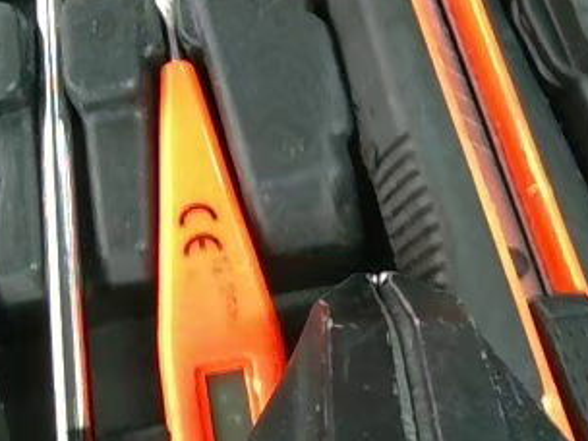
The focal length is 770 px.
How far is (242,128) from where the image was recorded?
0.114m

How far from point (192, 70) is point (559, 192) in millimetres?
60

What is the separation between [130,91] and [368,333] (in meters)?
0.058

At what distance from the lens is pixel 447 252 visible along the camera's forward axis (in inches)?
4.03

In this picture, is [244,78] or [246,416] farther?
[244,78]

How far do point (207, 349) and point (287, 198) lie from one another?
0.98 inches

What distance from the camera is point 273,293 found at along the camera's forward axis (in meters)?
0.116

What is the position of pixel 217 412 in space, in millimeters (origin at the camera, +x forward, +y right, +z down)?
(97, -10, 25)

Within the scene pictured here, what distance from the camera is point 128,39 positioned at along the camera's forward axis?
12.1 cm

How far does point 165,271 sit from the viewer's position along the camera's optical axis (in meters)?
0.106

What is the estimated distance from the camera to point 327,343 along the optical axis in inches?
3.10

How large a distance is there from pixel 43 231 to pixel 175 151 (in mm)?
22

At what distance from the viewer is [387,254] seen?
11.6 cm

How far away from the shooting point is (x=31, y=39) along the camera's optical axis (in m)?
0.125

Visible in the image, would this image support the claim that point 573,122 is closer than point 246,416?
No

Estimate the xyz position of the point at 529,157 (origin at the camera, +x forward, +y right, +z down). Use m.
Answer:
(0.116, 0.036, -0.010)

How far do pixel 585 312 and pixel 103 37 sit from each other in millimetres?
83

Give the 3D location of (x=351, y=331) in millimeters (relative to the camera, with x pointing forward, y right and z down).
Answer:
(82, 6, 12)

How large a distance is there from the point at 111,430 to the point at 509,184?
2.70 inches

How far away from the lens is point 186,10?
125mm
